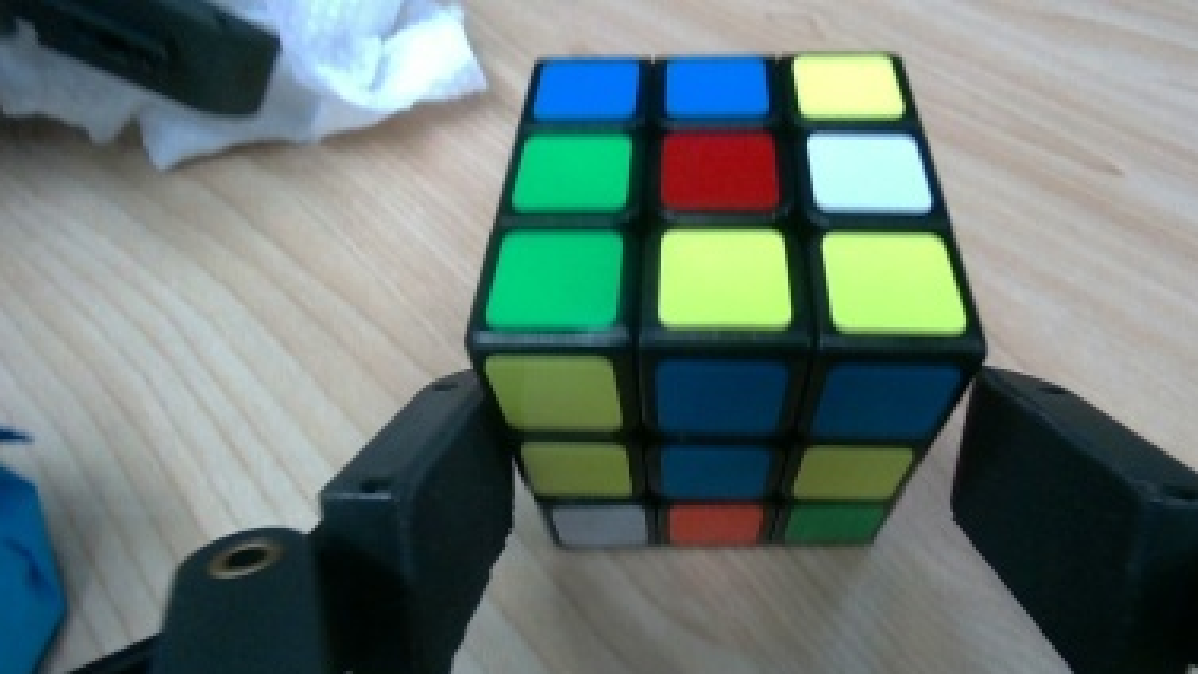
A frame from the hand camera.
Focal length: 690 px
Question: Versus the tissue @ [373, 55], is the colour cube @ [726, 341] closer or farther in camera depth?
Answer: closer

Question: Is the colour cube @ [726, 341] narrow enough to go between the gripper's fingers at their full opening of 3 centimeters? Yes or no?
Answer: no

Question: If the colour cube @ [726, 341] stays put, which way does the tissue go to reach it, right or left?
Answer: right

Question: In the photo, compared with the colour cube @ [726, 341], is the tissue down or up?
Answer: up

